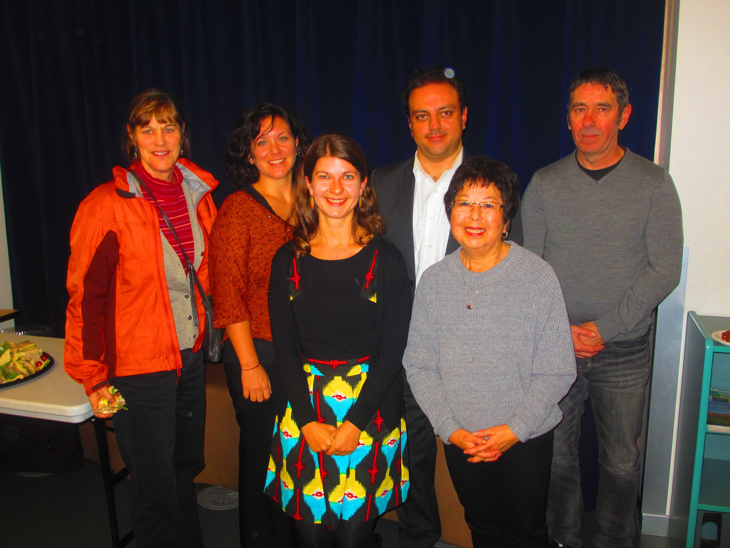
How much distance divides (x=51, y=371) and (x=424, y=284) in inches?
66.7

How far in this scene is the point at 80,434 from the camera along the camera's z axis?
277 centimetres

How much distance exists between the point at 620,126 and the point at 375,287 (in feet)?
3.70

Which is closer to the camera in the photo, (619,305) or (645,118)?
(619,305)

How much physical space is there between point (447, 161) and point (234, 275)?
3.06 ft

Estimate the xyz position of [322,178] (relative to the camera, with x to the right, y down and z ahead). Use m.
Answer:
(-0.13, -0.30, 1.44)

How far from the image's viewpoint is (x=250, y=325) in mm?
1648

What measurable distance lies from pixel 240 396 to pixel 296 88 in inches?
72.6

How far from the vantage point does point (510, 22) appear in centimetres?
217

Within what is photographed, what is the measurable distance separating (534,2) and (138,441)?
2485 mm

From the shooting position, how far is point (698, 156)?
6.20ft

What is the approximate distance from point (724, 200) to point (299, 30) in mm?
2225

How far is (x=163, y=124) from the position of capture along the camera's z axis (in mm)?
1643

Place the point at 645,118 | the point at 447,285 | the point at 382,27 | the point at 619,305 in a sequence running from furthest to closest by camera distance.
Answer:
the point at 382,27 → the point at 645,118 → the point at 619,305 → the point at 447,285

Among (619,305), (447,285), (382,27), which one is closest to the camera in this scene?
(447,285)

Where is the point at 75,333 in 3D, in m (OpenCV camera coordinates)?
(-0.97, 0.20, 1.54)

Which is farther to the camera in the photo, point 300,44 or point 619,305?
point 300,44

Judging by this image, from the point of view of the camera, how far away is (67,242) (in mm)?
3510

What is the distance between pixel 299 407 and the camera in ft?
4.67

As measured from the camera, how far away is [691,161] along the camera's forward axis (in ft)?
6.23

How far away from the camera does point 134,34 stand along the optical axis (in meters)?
2.99

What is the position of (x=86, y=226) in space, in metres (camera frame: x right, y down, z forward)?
(-0.92, -0.16, 1.51)

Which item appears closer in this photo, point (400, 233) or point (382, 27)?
point (400, 233)
